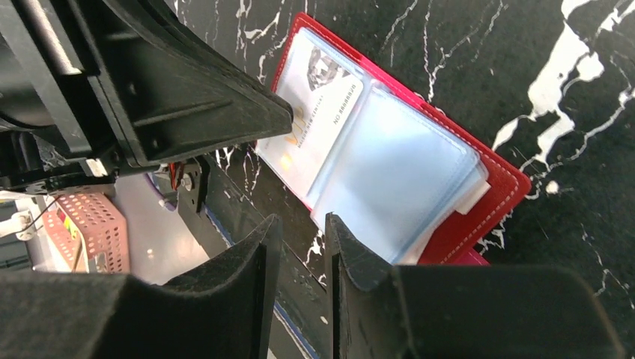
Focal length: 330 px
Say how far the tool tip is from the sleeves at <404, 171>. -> I'd put it at 5.6cm.
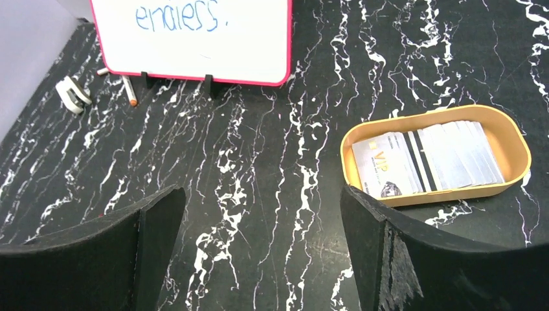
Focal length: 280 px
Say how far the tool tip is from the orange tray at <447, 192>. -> I'd put it at 24.7cm.
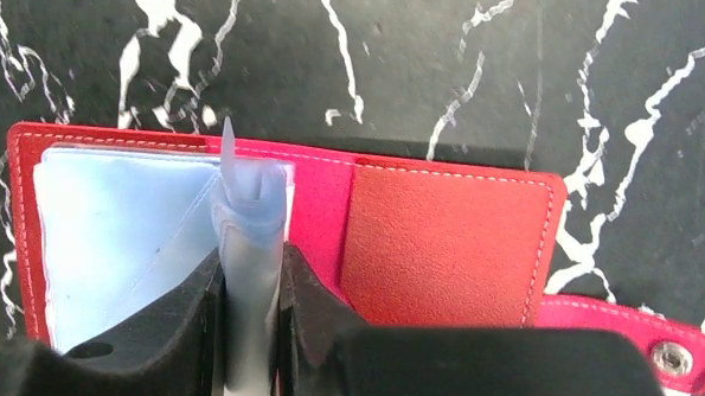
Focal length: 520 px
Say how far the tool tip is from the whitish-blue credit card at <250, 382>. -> I'd put it at 3.5cm.
